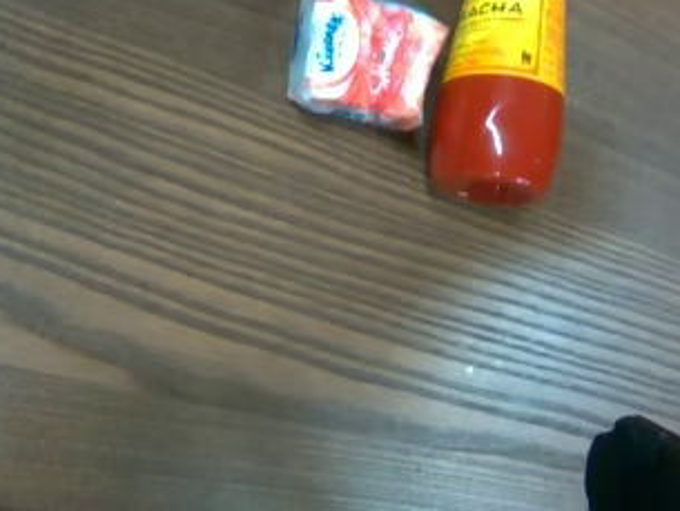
1. If I'm looking through this camera, how far away is the spot at pixel (331, 429)?
37.1 centimetres
2. Which is more close to camera, the spot at pixel (237, 476) or the spot at pixel (589, 199)?
The spot at pixel (237, 476)
3. How much distance separates the camera from the spot at pixel (482, 105)?
34.3 centimetres
4. Which is closest to the camera between the spot at pixel (665, 12) and the spot at pixel (76, 353)?
The spot at pixel (76, 353)
5. How much is the distance from the spot at pixel (482, 105) to the spot at pixel (589, 199)?
12.1 centimetres
6. What's the depth of the spot at pixel (36, 36) in this frame?
29.8 centimetres
